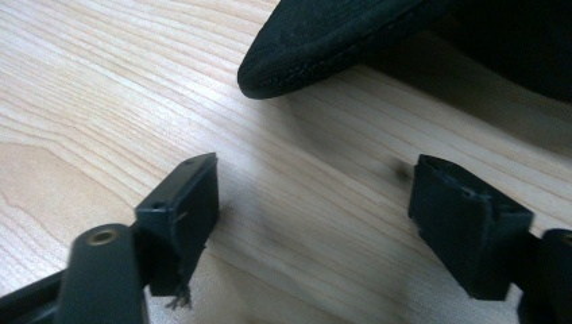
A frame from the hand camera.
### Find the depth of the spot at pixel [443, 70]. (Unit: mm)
142

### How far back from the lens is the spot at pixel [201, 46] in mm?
148

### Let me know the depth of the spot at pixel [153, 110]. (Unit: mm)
130

